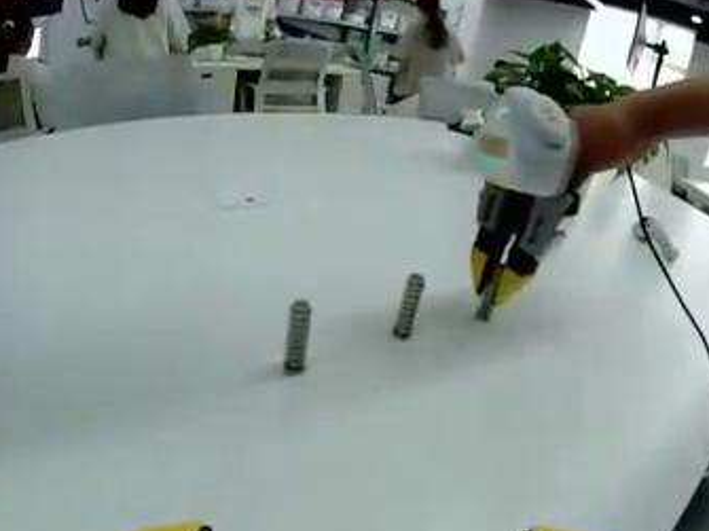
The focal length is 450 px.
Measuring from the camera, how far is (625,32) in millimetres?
4618

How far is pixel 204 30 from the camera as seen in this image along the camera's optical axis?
3.116 m

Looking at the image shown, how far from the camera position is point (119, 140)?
819 millimetres

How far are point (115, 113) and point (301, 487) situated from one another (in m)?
1.161

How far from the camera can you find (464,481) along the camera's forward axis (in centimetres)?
25.3

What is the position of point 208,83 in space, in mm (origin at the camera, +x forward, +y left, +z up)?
(2678, 957, 1222)

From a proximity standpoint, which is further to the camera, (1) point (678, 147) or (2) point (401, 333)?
(1) point (678, 147)

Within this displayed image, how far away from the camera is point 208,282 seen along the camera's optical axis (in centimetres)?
40.7

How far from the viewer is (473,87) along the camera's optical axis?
1498mm

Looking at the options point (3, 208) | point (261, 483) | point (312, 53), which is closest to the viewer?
point (261, 483)

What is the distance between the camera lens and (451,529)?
221 millimetres

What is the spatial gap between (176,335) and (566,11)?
708.5 cm

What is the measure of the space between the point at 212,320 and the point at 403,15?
6.040m

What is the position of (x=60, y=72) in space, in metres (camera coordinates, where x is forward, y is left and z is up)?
(0.913, 0.767, 0.535)

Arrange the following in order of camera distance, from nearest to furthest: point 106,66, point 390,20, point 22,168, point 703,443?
1. point 703,443
2. point 22,168
3. point 106,66
4. point 390,20

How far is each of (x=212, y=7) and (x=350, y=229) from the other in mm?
5301

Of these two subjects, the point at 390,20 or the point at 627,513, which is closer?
the point at 627,513

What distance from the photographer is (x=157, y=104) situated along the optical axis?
44.50 inches

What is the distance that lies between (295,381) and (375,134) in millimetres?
919

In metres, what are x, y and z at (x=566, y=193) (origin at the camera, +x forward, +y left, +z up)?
(0.325, -0.166, 0.062)

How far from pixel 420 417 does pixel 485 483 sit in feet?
0.222

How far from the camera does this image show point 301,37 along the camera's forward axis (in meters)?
5.092
